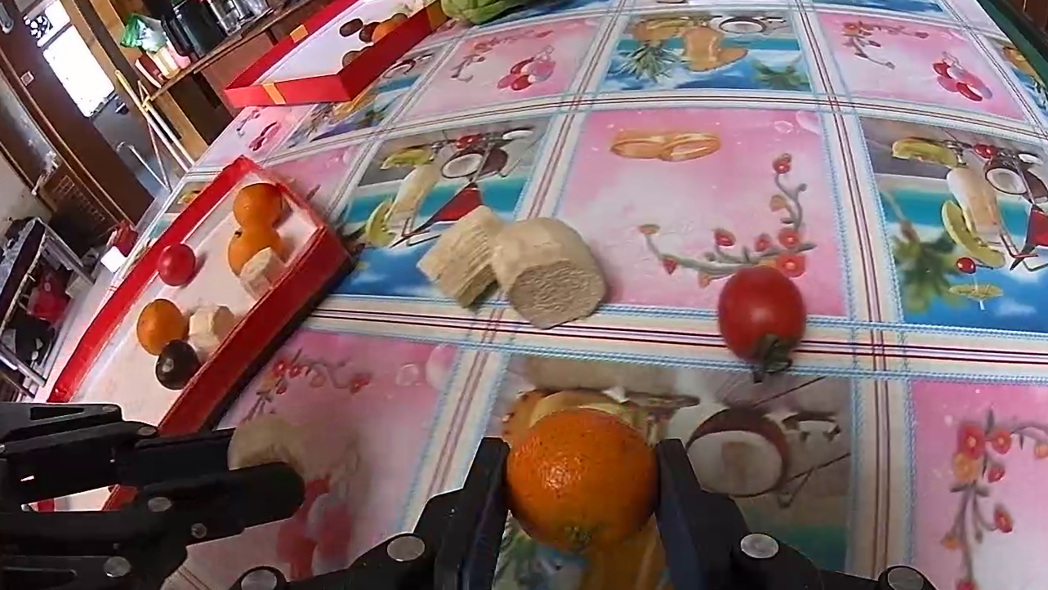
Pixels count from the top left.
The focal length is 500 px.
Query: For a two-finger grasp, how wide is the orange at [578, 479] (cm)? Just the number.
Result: 3.2
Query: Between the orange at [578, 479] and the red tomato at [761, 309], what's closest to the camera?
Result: orange
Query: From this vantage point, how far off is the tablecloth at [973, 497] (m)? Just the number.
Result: 0.114
